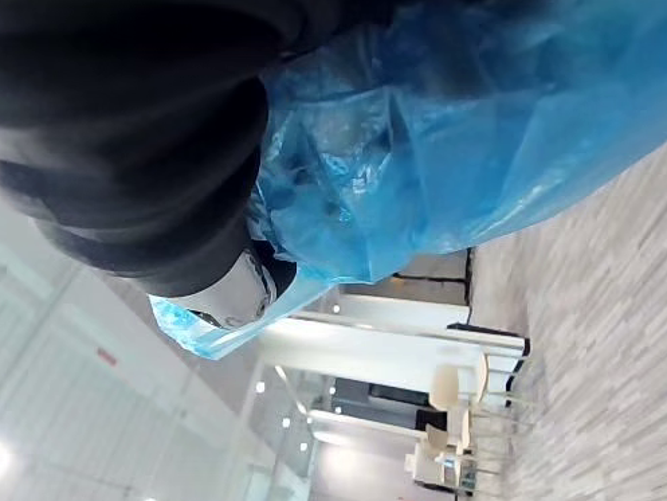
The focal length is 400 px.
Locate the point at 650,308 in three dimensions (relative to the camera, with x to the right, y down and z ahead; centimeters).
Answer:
(127.6, 23.8, 174.8)

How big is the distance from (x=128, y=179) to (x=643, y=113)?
0.504 ft

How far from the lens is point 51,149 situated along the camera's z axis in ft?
0.381

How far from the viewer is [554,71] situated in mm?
131

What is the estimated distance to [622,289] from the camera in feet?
6.610

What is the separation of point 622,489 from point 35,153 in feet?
7.759

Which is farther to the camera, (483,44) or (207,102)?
(483,44)

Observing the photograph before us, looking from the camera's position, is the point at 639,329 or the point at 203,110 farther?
the point at 639,329

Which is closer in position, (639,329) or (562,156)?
(562,156)

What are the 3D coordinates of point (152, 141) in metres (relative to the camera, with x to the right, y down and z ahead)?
(-0.038, -0.023, 0.084)

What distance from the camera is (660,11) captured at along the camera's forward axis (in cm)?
12.2

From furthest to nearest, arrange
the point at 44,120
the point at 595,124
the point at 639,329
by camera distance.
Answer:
1. the point at 639,329
2. the point at 595,124
3. the point at 44,120

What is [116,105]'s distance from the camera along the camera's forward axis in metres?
0.073

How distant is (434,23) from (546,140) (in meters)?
0.052

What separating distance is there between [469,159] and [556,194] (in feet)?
0.152

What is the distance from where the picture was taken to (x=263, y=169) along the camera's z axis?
10.7cm

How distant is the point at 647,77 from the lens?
0.130 metres

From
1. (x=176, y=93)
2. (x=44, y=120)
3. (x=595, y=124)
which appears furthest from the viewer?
(x=595, y=124)

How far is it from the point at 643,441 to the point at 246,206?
7.032 feet

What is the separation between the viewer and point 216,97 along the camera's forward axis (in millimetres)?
80

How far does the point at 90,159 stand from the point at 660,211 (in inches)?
84.98

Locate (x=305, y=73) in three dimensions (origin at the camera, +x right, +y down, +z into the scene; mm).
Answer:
(-8, -49, 116)

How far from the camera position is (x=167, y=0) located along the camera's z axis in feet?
0.205
